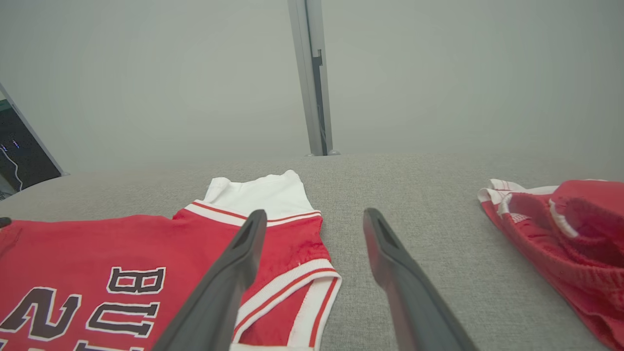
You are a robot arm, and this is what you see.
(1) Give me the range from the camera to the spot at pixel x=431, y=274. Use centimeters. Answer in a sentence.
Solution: Looking through the camera, the spot at pixel x=431, y=274 is about 18.7 centimeters away.
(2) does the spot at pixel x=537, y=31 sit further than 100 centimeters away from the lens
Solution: no
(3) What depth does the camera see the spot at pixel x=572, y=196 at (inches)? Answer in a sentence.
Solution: The camera is separated from the spot at pixel x=572, y=196 by 6.9 inches.
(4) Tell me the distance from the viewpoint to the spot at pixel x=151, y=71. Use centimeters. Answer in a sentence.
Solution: The spot at pixel x=151, y=71 is at a depth of 64.6 centimeters.
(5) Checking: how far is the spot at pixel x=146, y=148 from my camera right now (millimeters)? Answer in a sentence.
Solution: From the viewpoint of this photo, the spot at pixel x=146, y=148 is 779 millimeters away.
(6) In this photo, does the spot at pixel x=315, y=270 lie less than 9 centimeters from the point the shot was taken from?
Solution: no
